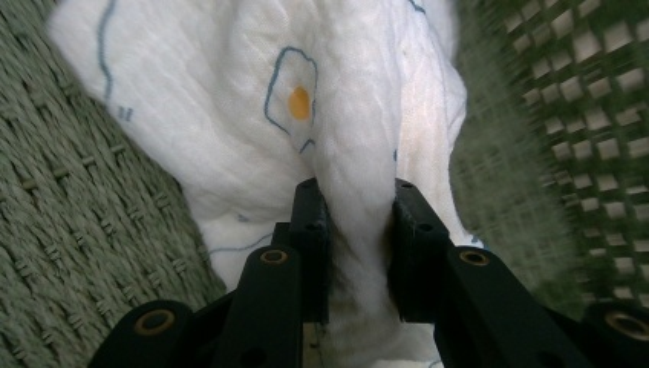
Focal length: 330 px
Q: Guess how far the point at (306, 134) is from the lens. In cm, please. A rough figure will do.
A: About 10 centimetres.
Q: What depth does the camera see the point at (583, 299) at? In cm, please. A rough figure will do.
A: Estimated at 17 centimetres.
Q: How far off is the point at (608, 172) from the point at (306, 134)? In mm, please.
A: Close to 126 millimetres.
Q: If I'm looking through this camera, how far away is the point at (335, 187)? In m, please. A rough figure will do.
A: It's about 0.09 metres away.
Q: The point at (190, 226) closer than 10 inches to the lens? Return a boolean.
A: true
